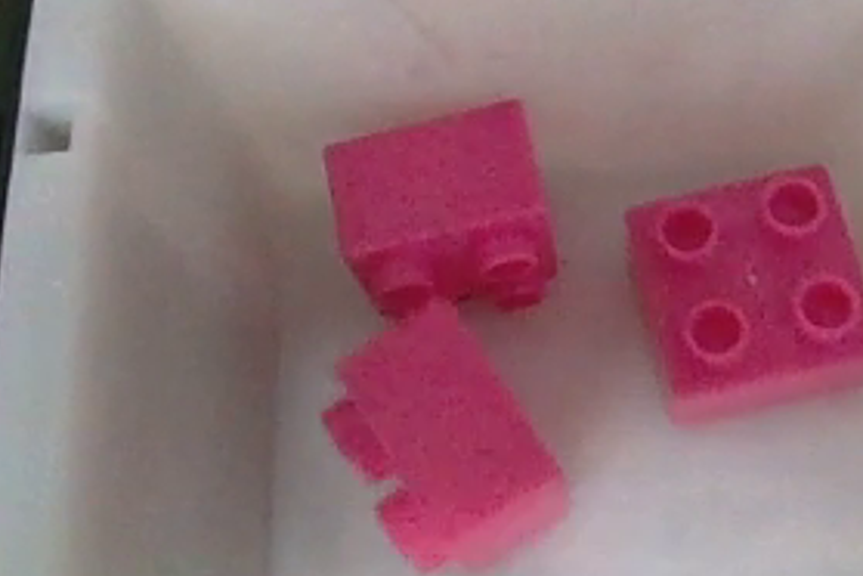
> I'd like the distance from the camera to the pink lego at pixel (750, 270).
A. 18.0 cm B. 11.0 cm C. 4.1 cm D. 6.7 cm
A. 18.0 cm
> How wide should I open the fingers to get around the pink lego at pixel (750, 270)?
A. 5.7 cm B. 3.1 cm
B. 3.1 cm
